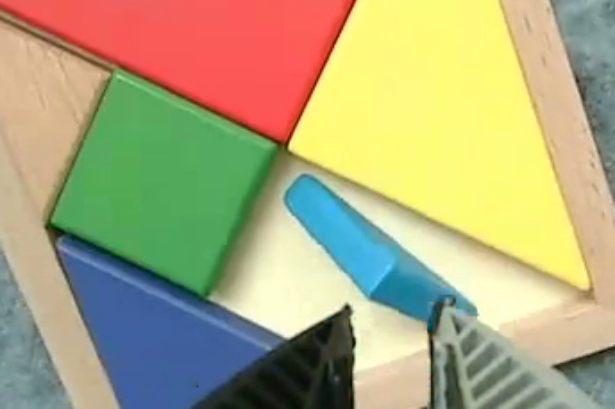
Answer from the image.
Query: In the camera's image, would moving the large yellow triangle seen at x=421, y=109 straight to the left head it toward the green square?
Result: Yes.
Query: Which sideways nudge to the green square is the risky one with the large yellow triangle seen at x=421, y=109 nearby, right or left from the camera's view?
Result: Right.
